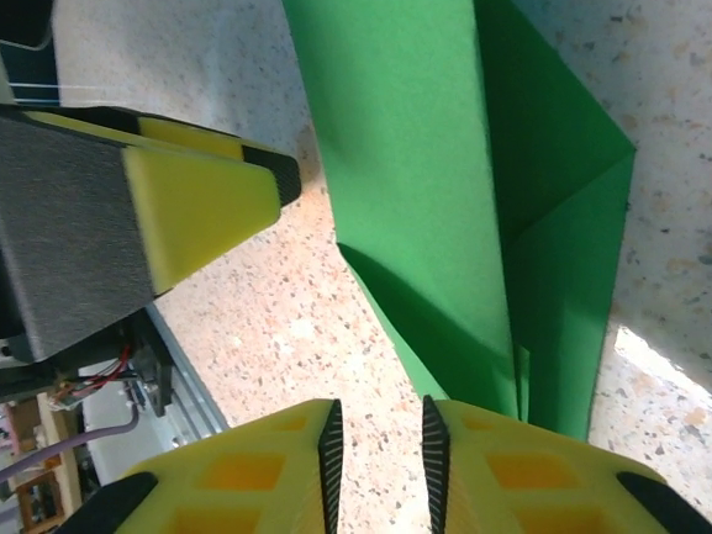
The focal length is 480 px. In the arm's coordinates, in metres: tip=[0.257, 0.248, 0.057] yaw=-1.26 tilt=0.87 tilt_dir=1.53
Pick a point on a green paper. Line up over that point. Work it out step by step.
Green paper: at (476, 169)
Where the gripper would land: (496, 364)
Gap right in the image ≈ -0.001 m
Gap up in the image ≈ 0.048 m
Image right, in the arm's axes = (cos(yaw), sin(yaw)) = (cos(-1.26), sin(-1.26)) = (0.306, -0.952)
Image up, in the arm's axes = (-sin(yaw), cos(yaw)) = (0.952, 0.306)
Move = gap right * image right + gap up * image up = -0.001 * (0.306, -0.952) + 0.048 * (0.952, 0.306) = (0.045, 0.016) m
New position = tip + move = (0.257, 0.248) + (0.045, 0.016) = (0.302, 0.264) m
Distance to move = sqrt(0.045^2 + 0.016^2) = 0.048 m
Lined up already (within 0.02 m)? 0.048 >= 0.02, so no
